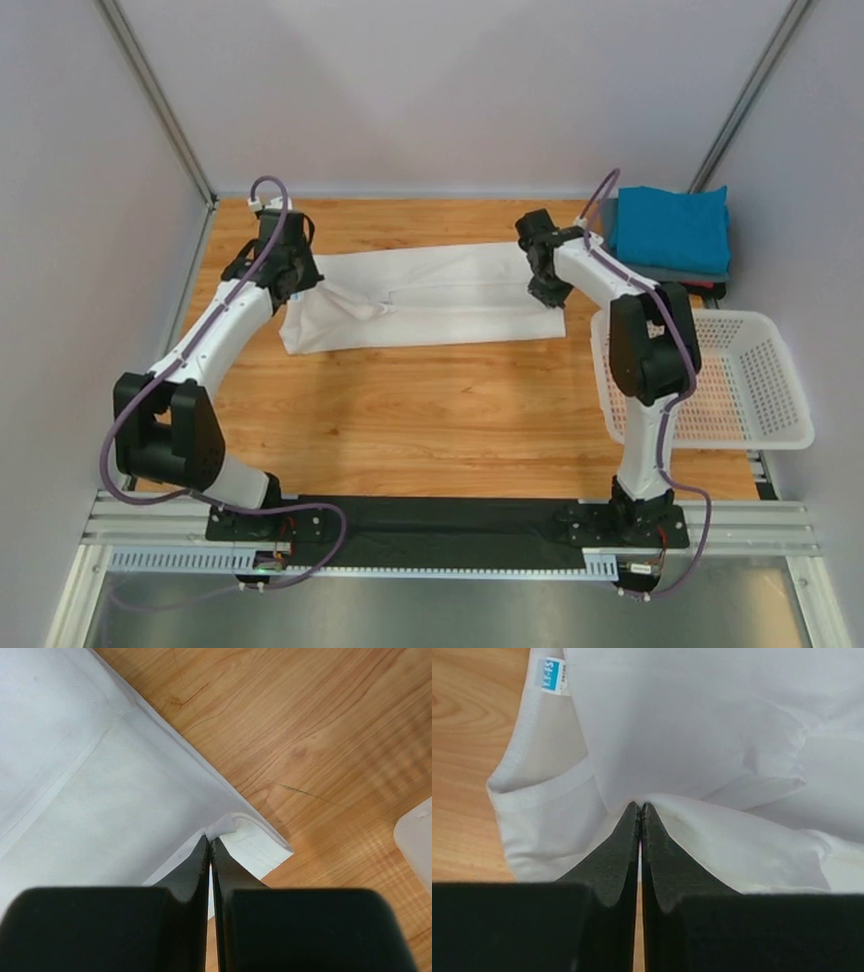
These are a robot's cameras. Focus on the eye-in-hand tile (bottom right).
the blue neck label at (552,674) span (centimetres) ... 2.5
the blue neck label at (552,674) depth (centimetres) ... 28.4
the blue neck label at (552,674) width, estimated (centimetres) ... 1.7
